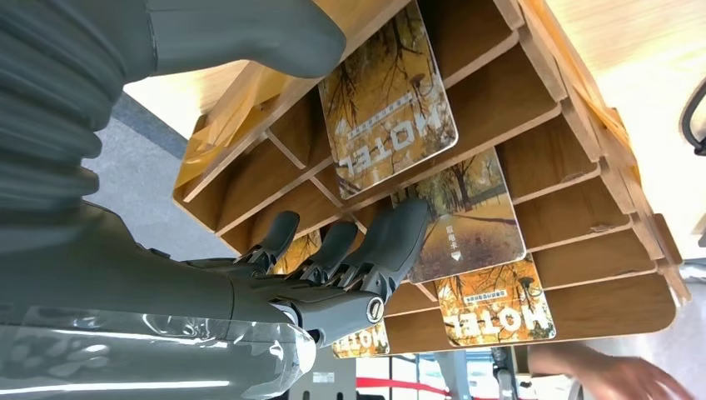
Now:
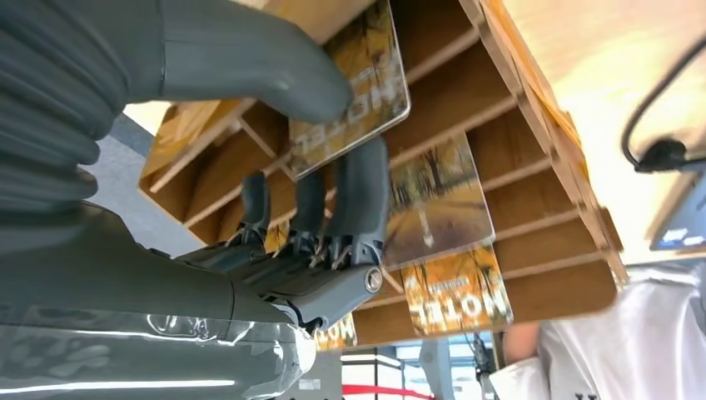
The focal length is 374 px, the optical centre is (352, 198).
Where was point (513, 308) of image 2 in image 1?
[556, 324]
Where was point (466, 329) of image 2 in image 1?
[504, 343]
